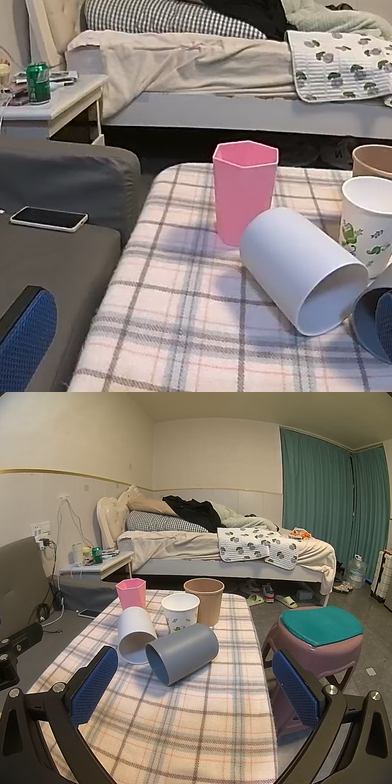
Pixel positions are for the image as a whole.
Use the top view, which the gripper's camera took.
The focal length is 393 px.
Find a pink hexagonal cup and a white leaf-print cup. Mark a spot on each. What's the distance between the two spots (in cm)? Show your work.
Pink hexagonal cup: at (243, 189), depth ≈ 37.1 cm
White leaf-print cup: at (376, 222), depth ≈ 32.0 cm
Difference across the image ≈ 11.6 cm
Depth difference = 37.1 − 32.0 = 5.1 cm
Straight-line distance = √(difference across the image² + depth difference²) = √(11.6² + 5.1²) = 12.7 cm
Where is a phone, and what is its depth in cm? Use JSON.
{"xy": [49, 219], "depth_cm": 77.5}
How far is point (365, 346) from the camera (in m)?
0.274
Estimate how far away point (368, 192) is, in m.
0.358
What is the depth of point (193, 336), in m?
0.290
